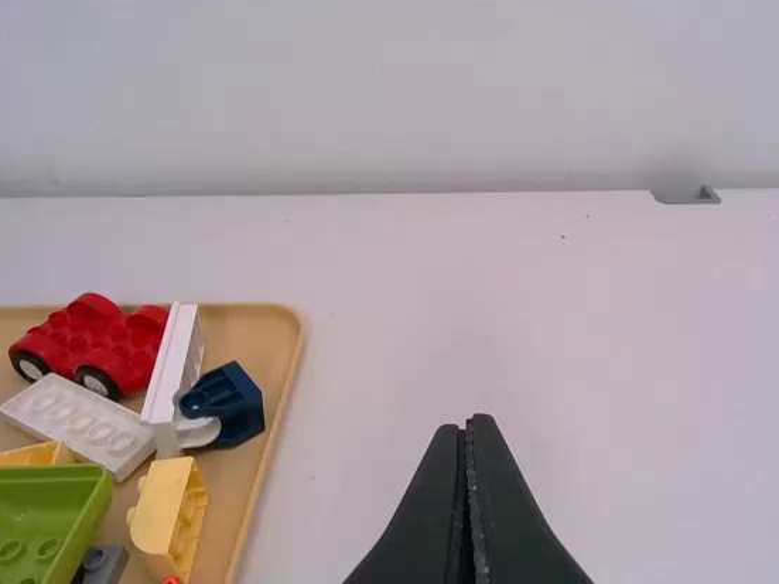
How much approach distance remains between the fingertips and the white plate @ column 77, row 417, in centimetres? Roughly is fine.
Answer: Estimated 16 cm.
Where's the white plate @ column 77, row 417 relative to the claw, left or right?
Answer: Left, that's it.
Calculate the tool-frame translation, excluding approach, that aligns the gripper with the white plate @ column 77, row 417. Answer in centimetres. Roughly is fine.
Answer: Go 22 cm left and 14 cm down.
